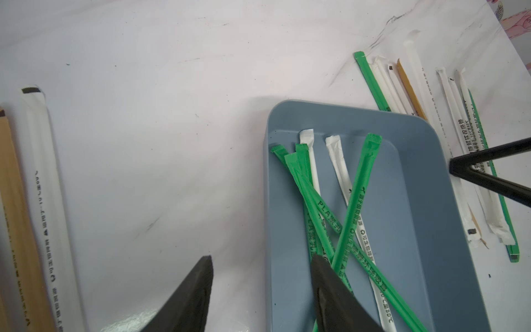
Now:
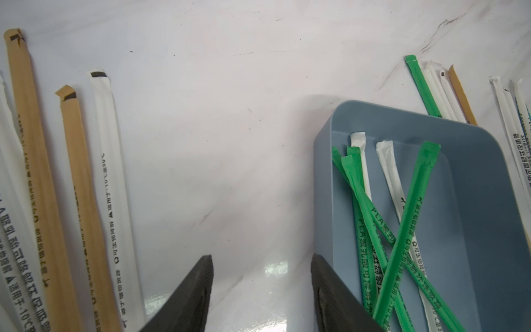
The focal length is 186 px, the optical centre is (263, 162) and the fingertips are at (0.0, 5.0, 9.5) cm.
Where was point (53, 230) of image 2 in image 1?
out of view
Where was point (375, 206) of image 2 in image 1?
[323, 199]
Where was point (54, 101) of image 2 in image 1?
out of view
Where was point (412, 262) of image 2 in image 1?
[359, 249]
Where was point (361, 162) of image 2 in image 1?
[308, 158]
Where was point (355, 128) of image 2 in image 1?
[302, 125]
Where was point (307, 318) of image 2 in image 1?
[260, 315]
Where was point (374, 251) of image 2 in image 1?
[321, 242]
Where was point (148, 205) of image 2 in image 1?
[88, 220]
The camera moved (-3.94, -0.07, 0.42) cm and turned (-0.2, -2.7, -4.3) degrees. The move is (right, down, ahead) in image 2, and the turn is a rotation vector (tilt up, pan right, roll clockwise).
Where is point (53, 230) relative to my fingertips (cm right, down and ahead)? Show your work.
In image 1: out of view, so can't triangulate
Depth: about 11.9 cm
Right of the camera: about -13.5 cm
Down from the camera: about 4.1 cm
Offset = (right, down, depth) - fingertips = (-13.5, 4.1, 11.9) - (0.0, 5.0, 9.5) = (-13.5, -0.9, 2.4) cm
Is that point where the fingertips would close? no
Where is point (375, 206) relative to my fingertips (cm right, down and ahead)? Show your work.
In image 1: (323, 199)
Lens distortion: small
With the camera's turn undone = (323, 199) rotated by (0.2, 2.7, 4.3) degrees = (330, 204)
Parallax in x = 330 - 375 = -45 px
Pixels from centre = 330 - 263 = 67 px
Depth = (focal length * move right - pixels from centre * move ahead) / parallax = (186 * (-3.94) - 67 * 0.42) / (-45) = (-732.84 - 28.14) / (-45) = -760.98 / (-45) = 16.9 cm
Right of the camera: about 10.2 cm
Down from the camera: about 3.8 cm
Offset = (right, down, depth) - fingertips = (10.2, 3.8, 16.9) - (0.0, 5.0, 9.5) = (10.2, -1.2, 7.4) cm
Is that point where the fingertips would close? no
